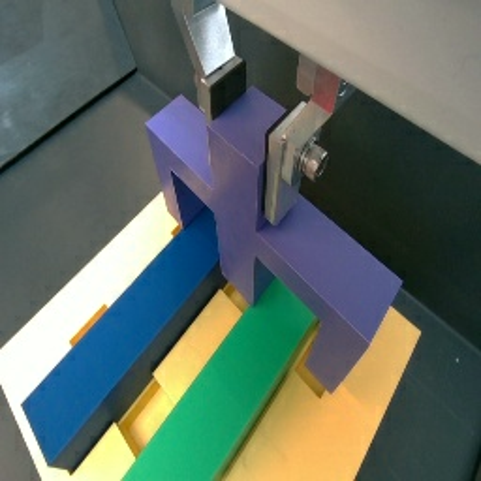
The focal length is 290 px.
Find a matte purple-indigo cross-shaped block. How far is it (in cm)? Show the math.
Position in the image: (218, 166)
Endpoints: (176, 100), (373, 337)
Span in the image = √((373 − 176)² + (337 − 100)²) = 308 px
Physical span ≈ 15.5 cm
Distance from the camera = focal length × physical span / span in the image = 290 × 15.5 / 308 = 14.6 cm
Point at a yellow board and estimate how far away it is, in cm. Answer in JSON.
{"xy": [303, 434], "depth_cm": 19.0}
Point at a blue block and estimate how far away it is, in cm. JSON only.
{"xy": [98, 382], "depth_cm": 18.3}
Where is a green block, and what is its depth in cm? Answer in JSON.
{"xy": [201, 436], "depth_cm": 16.8}
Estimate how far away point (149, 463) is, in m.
0.162
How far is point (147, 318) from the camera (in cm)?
20.0
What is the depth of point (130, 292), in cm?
20.9
